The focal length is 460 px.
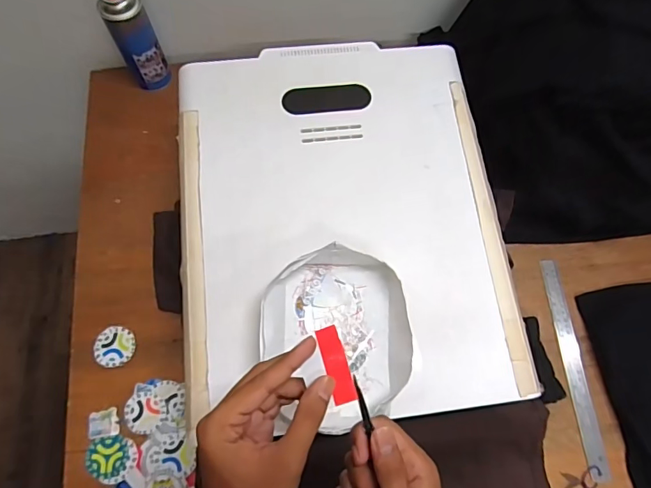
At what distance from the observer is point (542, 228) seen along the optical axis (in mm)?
734

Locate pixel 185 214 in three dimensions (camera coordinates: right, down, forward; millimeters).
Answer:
(-177, -37, 593)

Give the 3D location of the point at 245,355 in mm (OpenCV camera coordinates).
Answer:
(-93, 129, 540)

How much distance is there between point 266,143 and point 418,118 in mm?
210

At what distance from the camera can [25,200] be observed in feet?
5.380

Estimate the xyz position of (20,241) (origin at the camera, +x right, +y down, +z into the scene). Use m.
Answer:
(-1.012, -0.010, 1.577)

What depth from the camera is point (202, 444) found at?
0.320m

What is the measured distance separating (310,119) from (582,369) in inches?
21.45

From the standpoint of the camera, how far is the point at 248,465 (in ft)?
1.036

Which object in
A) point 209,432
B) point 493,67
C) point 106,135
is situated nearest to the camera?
point 209,432

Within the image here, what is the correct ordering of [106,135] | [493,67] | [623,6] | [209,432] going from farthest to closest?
1. [106,135]
2. [493,67]
3. [623,6]
4. [209,432]

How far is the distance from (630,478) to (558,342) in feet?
0.658

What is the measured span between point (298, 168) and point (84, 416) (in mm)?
455

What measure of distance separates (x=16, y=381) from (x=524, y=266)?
150.5 centimetres

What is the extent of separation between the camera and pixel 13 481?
1.363 m

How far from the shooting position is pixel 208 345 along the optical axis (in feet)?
1.752

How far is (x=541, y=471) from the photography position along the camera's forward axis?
0.630 m

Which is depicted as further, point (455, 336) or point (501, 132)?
point (501, 132)

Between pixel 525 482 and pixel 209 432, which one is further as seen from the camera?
pixel 525 482

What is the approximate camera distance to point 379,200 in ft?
1.936

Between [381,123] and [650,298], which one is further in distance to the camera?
[650,298]

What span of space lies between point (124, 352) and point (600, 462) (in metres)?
0.700

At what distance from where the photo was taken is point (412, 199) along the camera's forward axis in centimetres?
58.5
